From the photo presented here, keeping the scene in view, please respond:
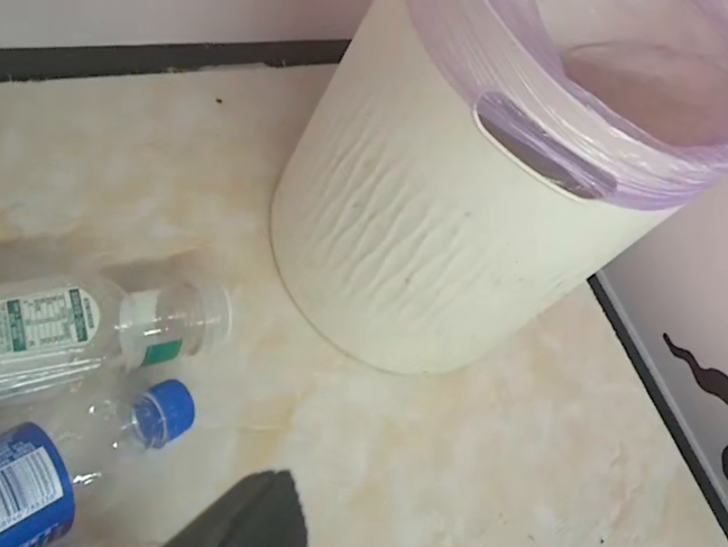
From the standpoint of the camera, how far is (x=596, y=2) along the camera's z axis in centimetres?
57.6

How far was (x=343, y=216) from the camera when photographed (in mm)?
532

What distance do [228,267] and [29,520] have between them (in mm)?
191

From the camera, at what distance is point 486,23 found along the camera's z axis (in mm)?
373

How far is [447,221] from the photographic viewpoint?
46.7cm

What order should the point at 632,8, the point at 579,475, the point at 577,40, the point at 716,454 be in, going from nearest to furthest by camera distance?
the point at 632,8 < the point at 577,40 < the point at 579,475 < the point at 716,454

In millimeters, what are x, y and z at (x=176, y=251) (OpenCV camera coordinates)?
(-116, -20, 599)

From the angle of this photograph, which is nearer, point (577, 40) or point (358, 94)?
point (358, 94)

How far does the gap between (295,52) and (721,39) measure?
40.2cm

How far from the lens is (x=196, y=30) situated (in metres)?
0.72

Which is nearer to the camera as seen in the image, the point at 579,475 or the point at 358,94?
the point at 358,94

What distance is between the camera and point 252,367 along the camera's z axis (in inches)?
22.89

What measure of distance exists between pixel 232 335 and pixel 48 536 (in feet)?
0.49

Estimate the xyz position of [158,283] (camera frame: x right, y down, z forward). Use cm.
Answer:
(-12.2, -0.1, 58.6)

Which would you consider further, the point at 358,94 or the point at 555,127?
the point at 358,94

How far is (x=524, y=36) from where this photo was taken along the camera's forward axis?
36.5 centimetres

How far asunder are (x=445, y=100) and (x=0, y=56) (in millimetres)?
360

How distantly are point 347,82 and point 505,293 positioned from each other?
165 millimetres

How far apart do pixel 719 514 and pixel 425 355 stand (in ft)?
1.14

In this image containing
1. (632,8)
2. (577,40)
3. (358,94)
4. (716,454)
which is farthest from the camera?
(716,454)

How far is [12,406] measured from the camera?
1.594ft

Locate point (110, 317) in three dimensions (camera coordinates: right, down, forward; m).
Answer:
(-0.127, 0.016, 0.508)

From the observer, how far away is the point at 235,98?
0.68m
